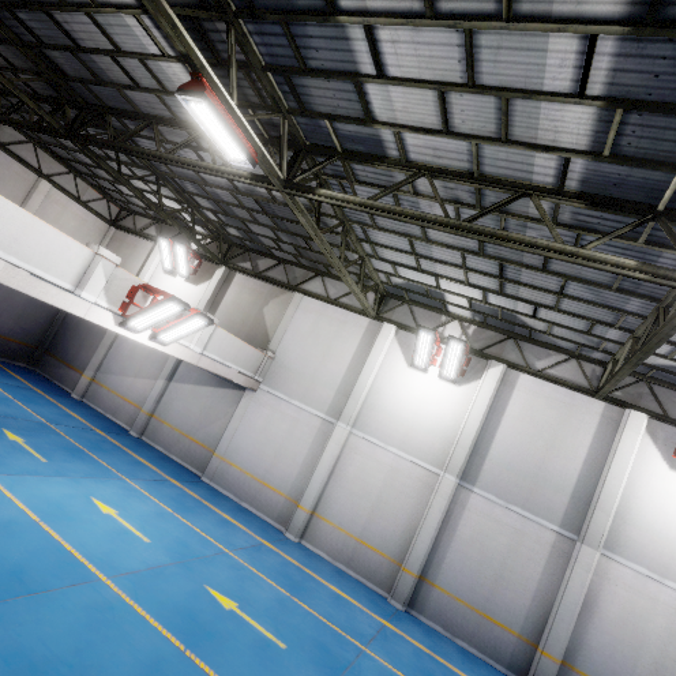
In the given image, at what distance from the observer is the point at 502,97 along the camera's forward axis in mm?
6047

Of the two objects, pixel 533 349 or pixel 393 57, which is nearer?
pixel 393 57

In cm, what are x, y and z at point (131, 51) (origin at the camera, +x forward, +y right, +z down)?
(926, -425, -590)

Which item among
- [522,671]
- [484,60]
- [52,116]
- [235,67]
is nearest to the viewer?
[484,60]

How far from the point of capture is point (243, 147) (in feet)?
25.3

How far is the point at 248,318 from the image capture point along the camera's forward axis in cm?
1812

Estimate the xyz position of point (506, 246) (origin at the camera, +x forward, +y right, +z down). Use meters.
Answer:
(7.32, 2.82, -1.53)

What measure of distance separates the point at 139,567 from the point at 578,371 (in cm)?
1269

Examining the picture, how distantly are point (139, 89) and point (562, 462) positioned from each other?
14769mm

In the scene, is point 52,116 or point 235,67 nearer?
point 235,67

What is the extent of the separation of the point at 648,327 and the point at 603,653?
8.49 m

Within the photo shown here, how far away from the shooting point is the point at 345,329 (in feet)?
53.3

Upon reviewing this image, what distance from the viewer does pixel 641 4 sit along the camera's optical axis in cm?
440

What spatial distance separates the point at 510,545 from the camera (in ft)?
40.3

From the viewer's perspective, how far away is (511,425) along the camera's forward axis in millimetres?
13300

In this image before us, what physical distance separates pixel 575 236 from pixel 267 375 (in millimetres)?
11605

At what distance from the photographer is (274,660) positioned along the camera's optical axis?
742 centimetres

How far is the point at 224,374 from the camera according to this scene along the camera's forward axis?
1463 cm

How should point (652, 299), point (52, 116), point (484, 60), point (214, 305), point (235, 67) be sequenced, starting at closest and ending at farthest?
point (484, 60)
point (235, 67)
point (652, 299)
point (52, 116)
point (214, 305)

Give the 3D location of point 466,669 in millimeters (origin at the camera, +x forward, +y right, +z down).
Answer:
(10543, 3211, 8271)

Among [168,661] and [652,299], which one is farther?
[652,299]

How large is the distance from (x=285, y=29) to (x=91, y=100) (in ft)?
27.8

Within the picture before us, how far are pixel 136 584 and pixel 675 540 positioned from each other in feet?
42.4
